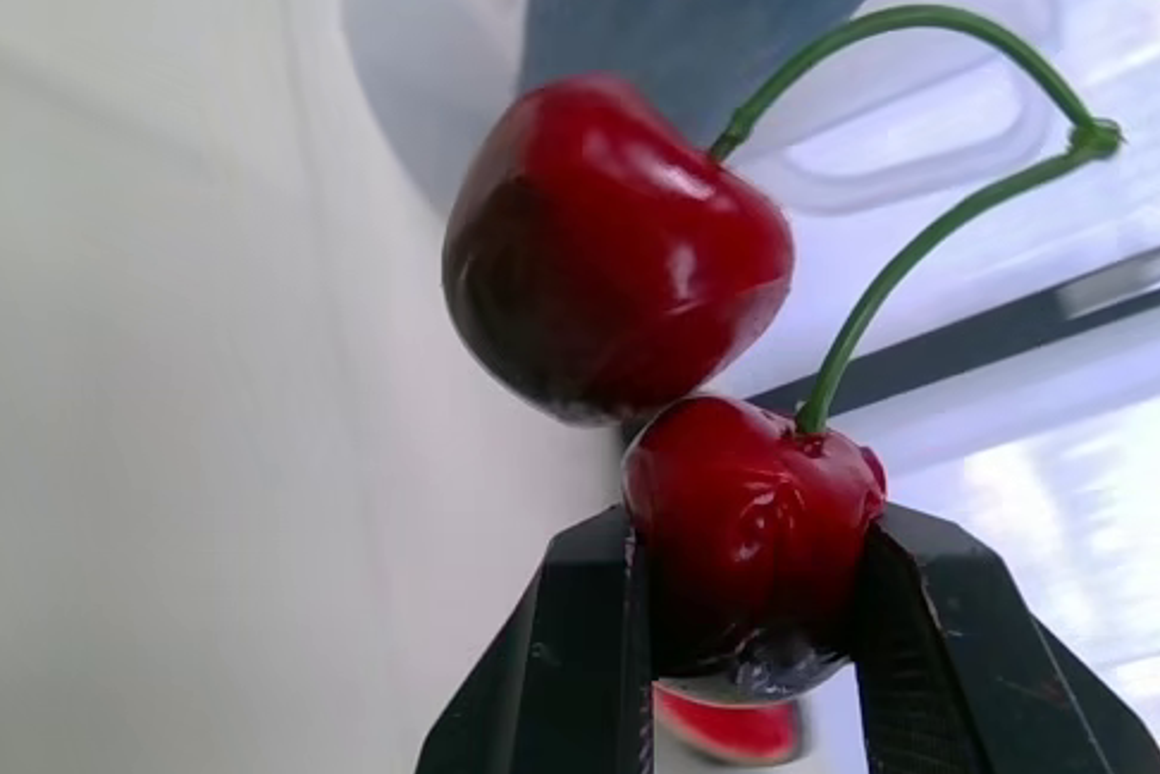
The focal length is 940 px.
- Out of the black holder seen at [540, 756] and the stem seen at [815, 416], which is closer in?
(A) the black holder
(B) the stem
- (A) the black holder
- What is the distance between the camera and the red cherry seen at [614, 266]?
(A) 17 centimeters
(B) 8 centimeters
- (B) 8 centimeters
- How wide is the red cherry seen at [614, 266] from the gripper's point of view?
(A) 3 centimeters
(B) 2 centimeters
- (A) 3 centimeters
